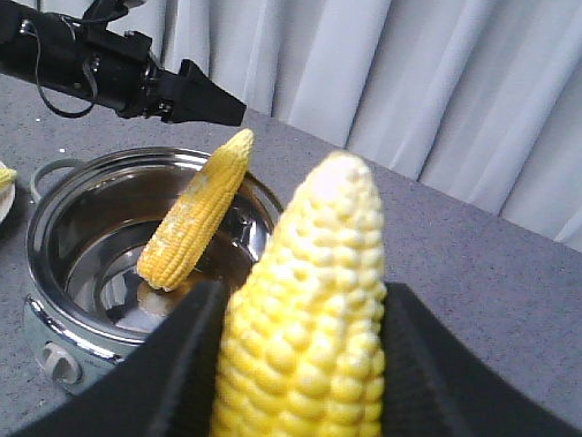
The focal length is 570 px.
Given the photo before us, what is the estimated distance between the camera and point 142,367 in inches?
3.40

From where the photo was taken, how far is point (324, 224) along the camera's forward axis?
10.7 centimetres

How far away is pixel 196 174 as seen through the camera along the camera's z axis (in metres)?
0.576

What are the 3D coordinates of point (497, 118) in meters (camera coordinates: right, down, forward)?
(0.281, -0.137, 0.768)

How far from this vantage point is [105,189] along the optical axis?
58.6 centimetres

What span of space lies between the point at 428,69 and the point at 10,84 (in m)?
0.607

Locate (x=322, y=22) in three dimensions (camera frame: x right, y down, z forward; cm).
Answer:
(4.2, -27.1, 77.3)

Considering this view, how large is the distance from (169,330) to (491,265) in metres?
0.731

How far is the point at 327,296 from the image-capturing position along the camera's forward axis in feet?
0.340

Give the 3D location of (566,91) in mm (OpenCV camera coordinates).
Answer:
(341, -157, 696)

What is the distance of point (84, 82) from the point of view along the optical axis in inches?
17.83

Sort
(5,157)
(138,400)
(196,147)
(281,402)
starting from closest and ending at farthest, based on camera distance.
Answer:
(138,400) → (281,402) → (5,157) → (196,147)

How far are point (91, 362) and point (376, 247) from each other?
41.0cm

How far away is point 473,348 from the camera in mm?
655

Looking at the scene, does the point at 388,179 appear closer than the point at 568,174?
No

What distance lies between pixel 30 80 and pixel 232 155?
196 mm

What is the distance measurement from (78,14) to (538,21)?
72.7cm

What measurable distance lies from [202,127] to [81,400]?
2.644ft

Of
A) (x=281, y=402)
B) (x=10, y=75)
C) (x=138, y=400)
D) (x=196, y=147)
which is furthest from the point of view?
(x=196, y=147)

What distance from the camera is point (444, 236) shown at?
2.596 feet

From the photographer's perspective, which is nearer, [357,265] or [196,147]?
[357,265]

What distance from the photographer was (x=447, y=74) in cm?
73.5
